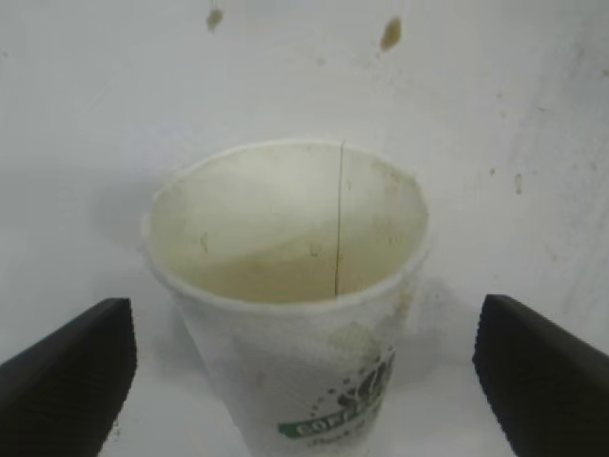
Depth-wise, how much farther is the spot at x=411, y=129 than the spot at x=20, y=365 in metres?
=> Approximately 0.11 meters
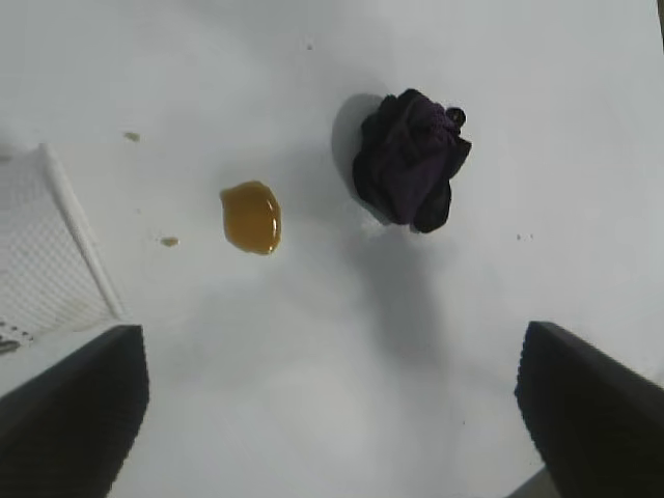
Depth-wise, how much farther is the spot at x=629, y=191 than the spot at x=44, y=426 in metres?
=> Approximately 0.49 meters
